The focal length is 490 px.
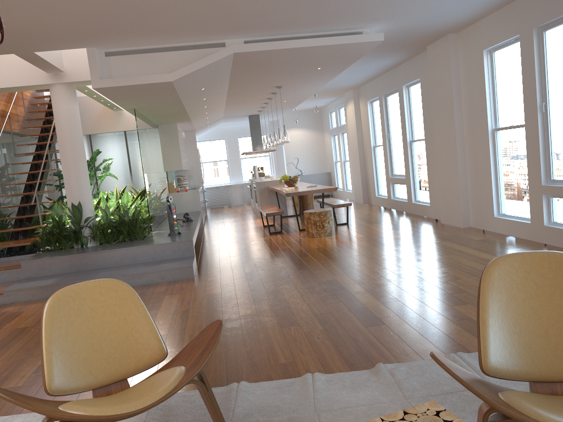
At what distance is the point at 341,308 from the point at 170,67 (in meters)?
3.47

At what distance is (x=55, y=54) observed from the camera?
6.09 m

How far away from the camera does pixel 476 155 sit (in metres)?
6.60

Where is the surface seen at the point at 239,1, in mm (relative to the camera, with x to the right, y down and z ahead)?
(-382, -1901, 4430)

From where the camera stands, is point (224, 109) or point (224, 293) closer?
point (224, 293)

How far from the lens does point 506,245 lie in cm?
553

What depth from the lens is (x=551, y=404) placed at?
1601 millimetres

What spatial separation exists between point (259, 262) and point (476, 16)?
13.1 feet

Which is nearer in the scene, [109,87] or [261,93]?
[109,87]

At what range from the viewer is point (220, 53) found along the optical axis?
5.58m

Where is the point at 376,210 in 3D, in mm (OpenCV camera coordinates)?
(1965, -6, 10100)

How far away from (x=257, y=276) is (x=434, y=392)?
3.15 m

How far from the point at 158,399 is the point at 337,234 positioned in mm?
5849

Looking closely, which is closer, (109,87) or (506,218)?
(109,87)

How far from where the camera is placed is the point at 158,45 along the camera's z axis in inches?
220

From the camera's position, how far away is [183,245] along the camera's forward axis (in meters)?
6.21

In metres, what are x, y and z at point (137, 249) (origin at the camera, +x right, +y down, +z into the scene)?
(-1.82, 0.48, 6.14)

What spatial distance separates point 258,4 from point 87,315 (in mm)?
3340

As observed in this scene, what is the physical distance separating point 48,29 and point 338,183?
35.1 ft

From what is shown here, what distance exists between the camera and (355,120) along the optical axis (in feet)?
37.5

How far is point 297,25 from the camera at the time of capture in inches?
213

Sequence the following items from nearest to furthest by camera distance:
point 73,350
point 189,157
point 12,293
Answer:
point 73,350, point 12,293, point 189,157

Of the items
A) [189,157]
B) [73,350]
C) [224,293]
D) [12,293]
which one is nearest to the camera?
[73,350]
